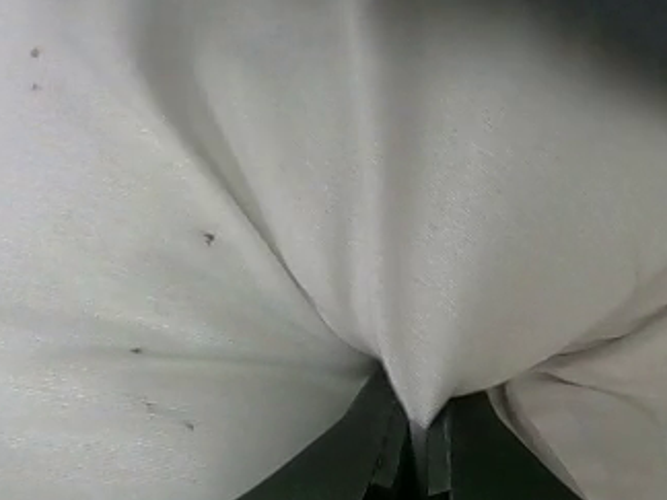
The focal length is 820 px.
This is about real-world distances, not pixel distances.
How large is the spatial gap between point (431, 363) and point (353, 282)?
0.018 m

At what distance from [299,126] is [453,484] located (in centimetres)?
6.9

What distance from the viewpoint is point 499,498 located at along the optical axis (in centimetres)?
7.8

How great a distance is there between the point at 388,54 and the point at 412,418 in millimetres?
57

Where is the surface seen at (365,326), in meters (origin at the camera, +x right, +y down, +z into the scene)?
(0.005, 0.011, 0.121)

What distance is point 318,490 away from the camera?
8.4 cm

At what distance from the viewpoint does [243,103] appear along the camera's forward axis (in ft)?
0.456

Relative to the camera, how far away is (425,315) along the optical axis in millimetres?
115

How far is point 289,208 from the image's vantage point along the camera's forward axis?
0.432ft

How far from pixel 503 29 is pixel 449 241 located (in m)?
0.036

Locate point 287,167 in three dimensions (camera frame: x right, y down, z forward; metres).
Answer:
(-0.007, -0.013, 0.133)

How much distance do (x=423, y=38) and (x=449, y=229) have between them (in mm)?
32

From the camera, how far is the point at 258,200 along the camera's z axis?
5.33 inches

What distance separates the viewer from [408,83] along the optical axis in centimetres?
12.6

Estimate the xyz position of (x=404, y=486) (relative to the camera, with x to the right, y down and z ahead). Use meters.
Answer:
(0.008, 0.026, 0.088)

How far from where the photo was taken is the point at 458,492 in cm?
8.0

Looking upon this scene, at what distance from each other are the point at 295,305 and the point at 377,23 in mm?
46

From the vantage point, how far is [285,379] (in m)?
0.139
